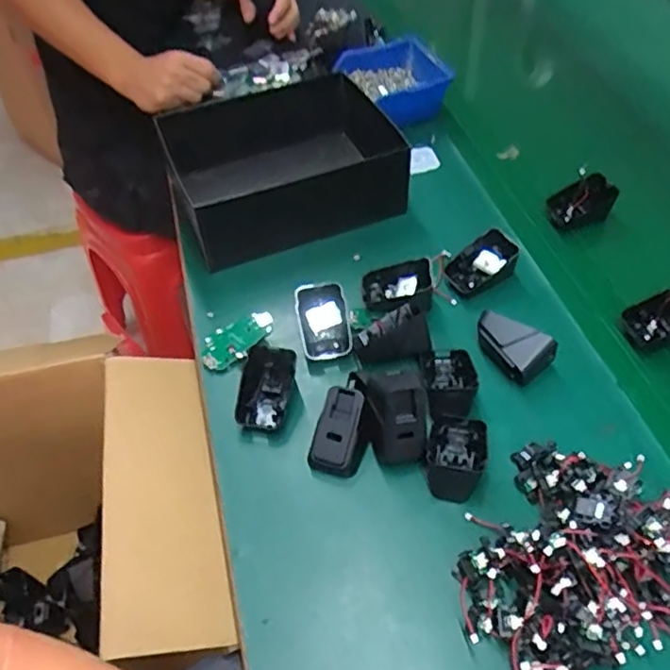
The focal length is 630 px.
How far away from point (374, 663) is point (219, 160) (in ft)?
1.875

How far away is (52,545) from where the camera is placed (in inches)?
39.49

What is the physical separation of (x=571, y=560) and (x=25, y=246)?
150.8 centimetres

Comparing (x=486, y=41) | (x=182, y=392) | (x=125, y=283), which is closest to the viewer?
(x=182, y=392)

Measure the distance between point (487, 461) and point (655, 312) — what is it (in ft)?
0.730

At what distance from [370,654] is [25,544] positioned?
2.520 ft

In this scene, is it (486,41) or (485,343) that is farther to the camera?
(486,41)

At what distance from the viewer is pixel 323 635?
0.429m

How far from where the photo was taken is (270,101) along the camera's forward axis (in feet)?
2.403

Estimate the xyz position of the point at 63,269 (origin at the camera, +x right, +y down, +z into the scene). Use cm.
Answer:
(-64.7, -15.6, 150.8)

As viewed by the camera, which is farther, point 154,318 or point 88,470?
point 154,318

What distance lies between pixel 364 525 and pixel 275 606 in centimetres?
8.9

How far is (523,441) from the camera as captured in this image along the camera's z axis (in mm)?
514

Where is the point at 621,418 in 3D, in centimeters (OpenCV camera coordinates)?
(23.6, 6.9, 52.0)

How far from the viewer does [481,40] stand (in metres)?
1.636

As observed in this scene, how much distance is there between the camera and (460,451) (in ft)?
1.683

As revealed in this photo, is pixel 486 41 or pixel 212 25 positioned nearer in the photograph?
pixel 212 25

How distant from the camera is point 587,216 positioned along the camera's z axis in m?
0.661

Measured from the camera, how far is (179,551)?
614mm

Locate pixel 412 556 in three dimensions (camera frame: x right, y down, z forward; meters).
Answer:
(0.057, 0.162, 0.463)

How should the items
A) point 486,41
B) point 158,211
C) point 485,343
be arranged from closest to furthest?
point 485,343 < point 158,211 < point 486,41

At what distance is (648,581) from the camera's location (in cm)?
43.3

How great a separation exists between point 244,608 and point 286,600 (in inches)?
1.15
